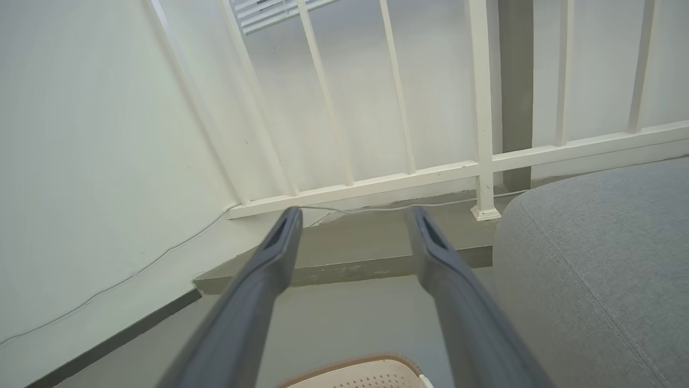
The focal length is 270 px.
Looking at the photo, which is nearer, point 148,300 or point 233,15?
point 233,15

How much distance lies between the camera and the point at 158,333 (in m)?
0.830

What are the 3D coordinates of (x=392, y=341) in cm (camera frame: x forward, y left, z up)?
(59.9, -11.2, -33.9)

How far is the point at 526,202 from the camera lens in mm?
413

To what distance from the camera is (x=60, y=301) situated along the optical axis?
712 millimetres

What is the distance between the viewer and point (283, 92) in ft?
3.096

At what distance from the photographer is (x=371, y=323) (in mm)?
656

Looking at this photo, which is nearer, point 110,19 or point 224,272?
point 110,19

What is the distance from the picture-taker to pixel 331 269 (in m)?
0.795

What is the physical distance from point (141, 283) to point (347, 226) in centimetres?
69.4

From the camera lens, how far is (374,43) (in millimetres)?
836

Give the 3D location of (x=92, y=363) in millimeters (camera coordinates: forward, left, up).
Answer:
(780, 789, -535)

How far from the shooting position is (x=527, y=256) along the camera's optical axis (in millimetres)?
358

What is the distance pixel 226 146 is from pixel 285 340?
604 mm

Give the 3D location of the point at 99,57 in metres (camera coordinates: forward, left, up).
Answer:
(0.651, 0.631, 0.350)

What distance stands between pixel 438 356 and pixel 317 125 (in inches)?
31.23

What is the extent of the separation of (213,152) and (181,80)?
0.227m

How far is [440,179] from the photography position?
0.754 meters

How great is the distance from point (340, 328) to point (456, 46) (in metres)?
0.891

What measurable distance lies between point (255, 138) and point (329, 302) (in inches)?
23.50
